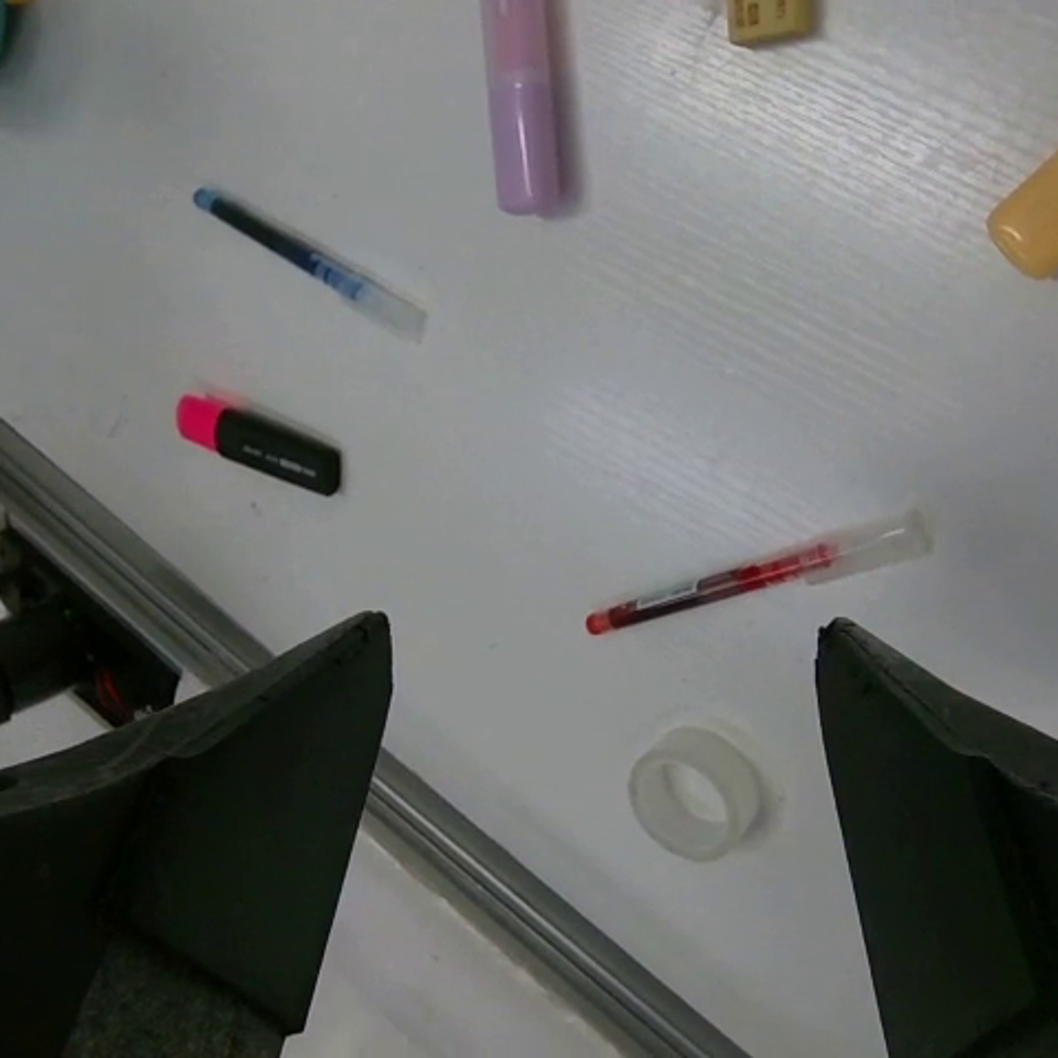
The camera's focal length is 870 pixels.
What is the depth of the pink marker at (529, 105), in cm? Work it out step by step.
Actual size ≈ 2.3 cm
Opposite edges: (489, 109), (555, 103)
Size in the image = sqrt((555 - 489)^2 + (109 - 103)^2) = 66 px
Distance from the camera = focal length * actual size / size in the image = 870 * 2.3 / 66 = 30.3 cm
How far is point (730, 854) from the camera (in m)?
0.36
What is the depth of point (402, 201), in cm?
35.1
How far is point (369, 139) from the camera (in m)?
0.35
